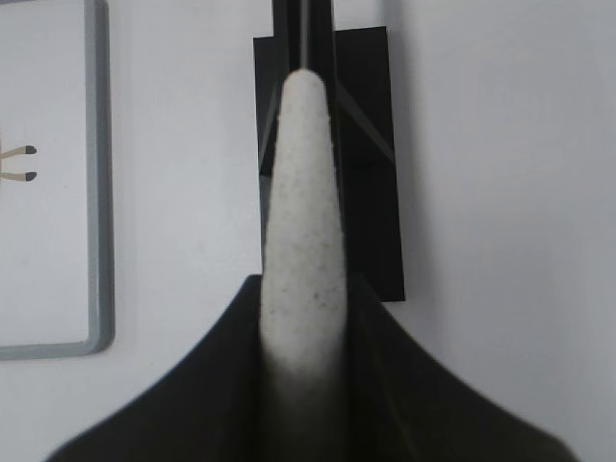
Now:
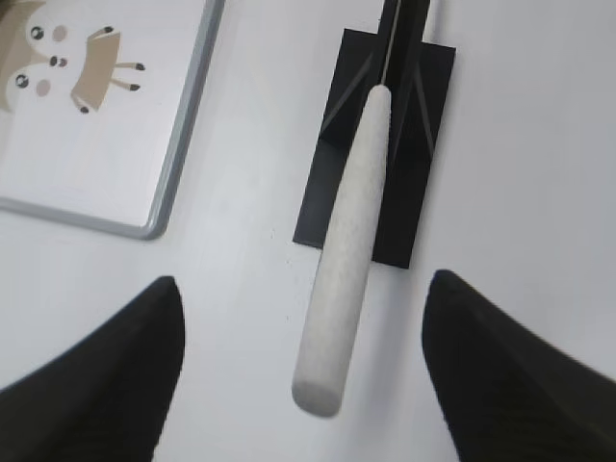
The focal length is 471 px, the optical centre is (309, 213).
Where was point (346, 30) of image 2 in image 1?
[255, 39]
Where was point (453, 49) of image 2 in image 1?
[383, 28]
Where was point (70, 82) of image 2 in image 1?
out of view
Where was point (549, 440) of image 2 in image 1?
on the gripper
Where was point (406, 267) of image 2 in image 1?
[402, 299]
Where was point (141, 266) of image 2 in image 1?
[97, 382]
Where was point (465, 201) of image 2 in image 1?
[448, 201]
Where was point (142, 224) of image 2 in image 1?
[84, 339]
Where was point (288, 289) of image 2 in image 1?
hidden
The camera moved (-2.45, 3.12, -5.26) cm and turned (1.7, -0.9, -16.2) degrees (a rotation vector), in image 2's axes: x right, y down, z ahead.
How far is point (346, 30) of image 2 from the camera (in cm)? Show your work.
Match in image 1: (255, 39)
Lens distortion: small
With the camera's turn undone = (255, 39) rotated by (-1.7, 0.9, 16.2) degrees = (311, 48)
Parallax in x = 311 - 346 = -35 px
Pixels from centre = 311 - 309 = 2 px
Depth = (focal length * move right - pixels from centre * move ahead) / parallax = (471 * (-2.45) - 2 * (-5.26)) / (-35) = (-1153.95 - (-10.52)) / (-35) = -1143.43 / (-35) = 32.7 cm
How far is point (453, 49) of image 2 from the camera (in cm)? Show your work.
Match in image 1: (383, 28)
Lens distortion: small
With the camera's turn undone = (383, 28) rotated by (-1.7, 0.9, 16.2) degrees = (436, 72)
Parallax in y = 72 - 49 = 23 px
Pixels from centre = 72 - 213 = -141 px
Depth = (focal length * move down - pixels from centre * move ahead) / parallax = (471 * 3.12 - (-141) * (-5.26)) / 23 = (1469.52 - 741.66) / 23 = 727.86 / 23 = 31.6 cm
